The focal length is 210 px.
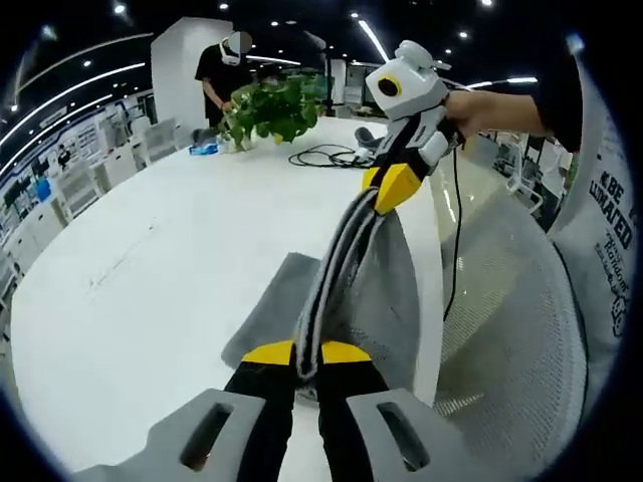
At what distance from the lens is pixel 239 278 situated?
30.0 cm

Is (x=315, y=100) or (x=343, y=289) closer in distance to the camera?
(x=343, y=289)

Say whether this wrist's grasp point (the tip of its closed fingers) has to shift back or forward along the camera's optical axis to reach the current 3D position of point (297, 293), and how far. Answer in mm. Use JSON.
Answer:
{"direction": "forward", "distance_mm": 144}

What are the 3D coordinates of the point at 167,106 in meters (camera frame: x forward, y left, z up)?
(2.152, 2.304, 2.117)

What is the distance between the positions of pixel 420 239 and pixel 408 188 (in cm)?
25.3

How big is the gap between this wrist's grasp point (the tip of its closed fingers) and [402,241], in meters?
0.120

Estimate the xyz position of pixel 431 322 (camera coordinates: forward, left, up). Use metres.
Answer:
(0.248, -0.157, -0.108)

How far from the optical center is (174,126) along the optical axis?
80.27 inches

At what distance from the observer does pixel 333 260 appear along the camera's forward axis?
5.03 inches

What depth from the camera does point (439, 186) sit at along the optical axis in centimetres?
251.3

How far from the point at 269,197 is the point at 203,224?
16.7cm

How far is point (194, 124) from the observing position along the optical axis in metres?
2.240

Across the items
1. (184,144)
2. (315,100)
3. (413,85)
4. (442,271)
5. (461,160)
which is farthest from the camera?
(461,160)

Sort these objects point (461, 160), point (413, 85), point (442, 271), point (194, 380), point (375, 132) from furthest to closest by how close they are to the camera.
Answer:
point (461, 160)
point (375, 132)
point (442, 271)
point (194, 380)
point (413, 85)

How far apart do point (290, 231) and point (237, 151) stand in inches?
23.10

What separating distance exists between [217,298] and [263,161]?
548 millimetres

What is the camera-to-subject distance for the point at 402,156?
0.175 meters

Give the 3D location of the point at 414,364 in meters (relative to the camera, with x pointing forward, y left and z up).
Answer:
(0.204, -0.115, -0.141)

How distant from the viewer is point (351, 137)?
0.994m

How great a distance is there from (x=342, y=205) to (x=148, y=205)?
1.792ft

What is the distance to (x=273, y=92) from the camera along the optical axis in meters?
0.559

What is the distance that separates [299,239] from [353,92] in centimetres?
659.8

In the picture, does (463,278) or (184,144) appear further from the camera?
(184,144)

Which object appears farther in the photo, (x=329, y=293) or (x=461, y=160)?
(x=461, y=160)

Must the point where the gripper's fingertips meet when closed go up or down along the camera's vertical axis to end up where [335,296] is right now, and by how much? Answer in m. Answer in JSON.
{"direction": "up", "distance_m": 0.020}

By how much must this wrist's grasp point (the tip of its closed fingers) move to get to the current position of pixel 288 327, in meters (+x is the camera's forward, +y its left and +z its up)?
(0.108, 0.030, -0.046)

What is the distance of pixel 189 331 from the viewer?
224 millimetres
